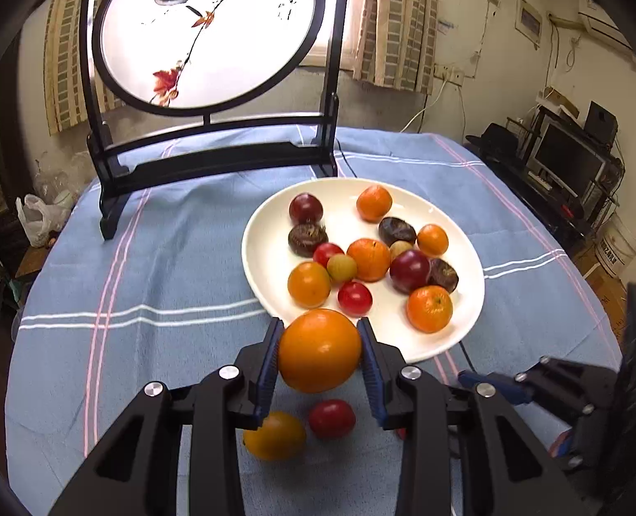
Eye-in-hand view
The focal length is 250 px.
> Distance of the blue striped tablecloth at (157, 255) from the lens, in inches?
9.6 inches
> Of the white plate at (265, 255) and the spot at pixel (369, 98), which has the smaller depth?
the white plate at (265, 255)
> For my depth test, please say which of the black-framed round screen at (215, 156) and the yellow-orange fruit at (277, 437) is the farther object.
the black-framed round screen
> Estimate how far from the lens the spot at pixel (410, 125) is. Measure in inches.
40.0 inches
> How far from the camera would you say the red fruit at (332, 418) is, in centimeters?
14.5 centimeters
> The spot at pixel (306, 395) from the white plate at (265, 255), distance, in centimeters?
13.9 centimeters
